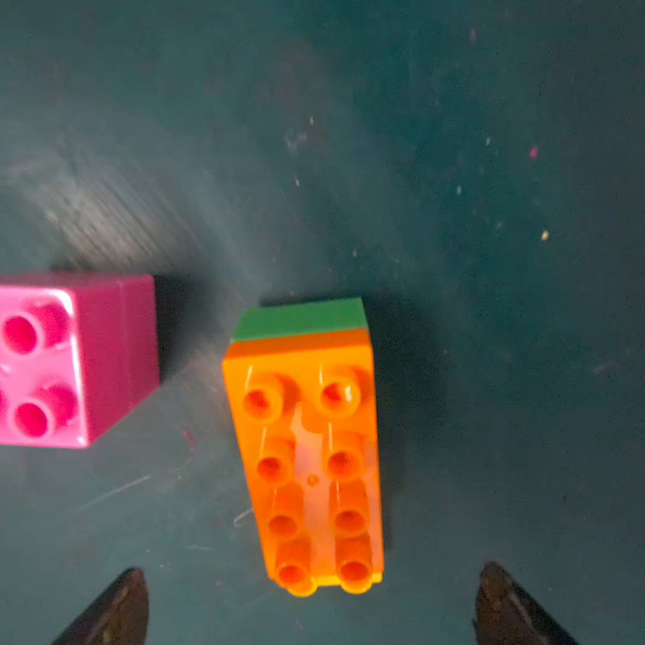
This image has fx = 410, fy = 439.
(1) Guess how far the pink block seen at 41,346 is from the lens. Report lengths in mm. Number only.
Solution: 80
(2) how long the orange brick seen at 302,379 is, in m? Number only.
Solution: 0.065
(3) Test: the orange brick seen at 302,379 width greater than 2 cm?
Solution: Yep.
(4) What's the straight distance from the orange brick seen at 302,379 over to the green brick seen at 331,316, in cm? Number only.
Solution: 2.1
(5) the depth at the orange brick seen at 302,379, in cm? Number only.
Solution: 9.3
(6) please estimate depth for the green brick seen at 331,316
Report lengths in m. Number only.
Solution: 0.106
